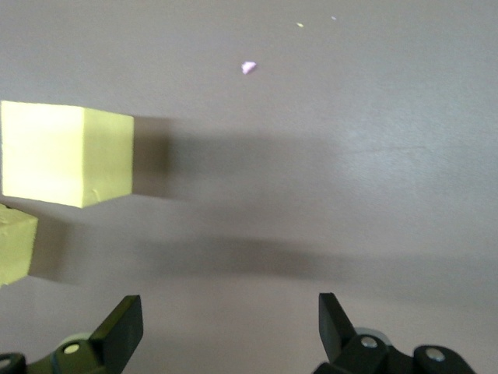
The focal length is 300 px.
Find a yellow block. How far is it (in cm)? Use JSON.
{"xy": [68, 155], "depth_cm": 19.0}
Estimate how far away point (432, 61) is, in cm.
20.2
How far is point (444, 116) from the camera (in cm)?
20.5
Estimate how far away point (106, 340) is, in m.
0.113
